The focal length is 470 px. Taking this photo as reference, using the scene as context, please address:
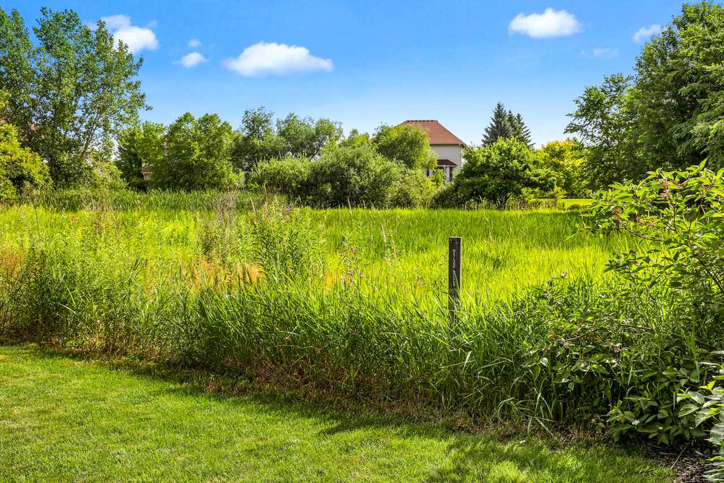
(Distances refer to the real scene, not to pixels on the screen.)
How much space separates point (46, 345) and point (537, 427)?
5.66 metres

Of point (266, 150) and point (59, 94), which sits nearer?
point (59, 94)

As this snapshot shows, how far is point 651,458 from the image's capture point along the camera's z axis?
116 inches

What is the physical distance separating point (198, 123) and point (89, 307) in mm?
30251

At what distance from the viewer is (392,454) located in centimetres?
303

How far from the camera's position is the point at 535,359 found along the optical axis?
316 cm

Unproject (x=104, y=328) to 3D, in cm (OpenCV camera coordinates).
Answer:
(-300, 101, 551)

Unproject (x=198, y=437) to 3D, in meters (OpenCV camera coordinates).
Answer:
(-1.16, 1.40, 3.37)

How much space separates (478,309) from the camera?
3.92m

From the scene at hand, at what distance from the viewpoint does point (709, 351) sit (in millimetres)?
3031

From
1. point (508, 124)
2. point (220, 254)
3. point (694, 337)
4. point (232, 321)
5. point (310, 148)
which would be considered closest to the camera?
point (694, 337)

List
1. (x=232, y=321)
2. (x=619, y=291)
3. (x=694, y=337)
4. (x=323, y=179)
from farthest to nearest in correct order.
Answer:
(x=323, y=179), (x=232, y=321), (x=619, y=291), (x=694, y=337)

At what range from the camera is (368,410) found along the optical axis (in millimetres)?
3668

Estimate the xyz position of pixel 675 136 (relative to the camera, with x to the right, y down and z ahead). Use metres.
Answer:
(11.33, -3.80, 17.05)

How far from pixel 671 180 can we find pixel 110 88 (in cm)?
3408

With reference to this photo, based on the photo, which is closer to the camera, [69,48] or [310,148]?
[69,48]

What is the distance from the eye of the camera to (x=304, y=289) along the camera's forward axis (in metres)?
4.69

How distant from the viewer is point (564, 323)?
3100 millimetres

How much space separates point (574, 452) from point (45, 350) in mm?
5684

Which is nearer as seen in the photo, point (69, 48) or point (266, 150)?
point (69, 48)

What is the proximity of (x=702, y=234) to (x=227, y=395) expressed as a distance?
371 centimetres

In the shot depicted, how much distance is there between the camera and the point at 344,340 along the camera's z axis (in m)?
4.08

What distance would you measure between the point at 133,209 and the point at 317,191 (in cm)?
819
